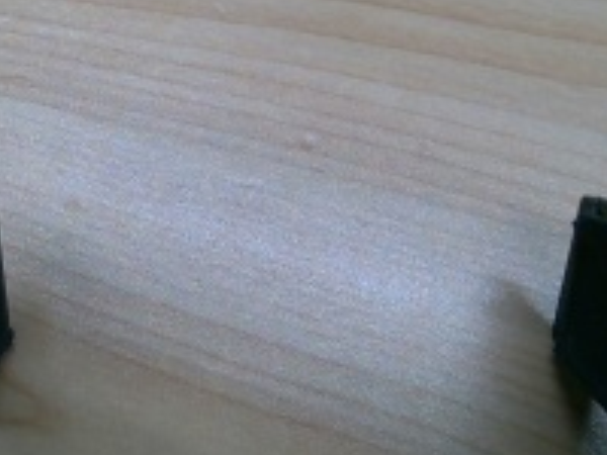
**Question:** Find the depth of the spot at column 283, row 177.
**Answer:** 11 cm

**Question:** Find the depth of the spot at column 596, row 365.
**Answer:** 9 cm

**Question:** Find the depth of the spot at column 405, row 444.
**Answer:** 10 cm

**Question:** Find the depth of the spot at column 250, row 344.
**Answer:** 10 cm

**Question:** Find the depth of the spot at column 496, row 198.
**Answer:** 11 cm

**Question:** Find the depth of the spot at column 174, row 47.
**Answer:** 12 cm

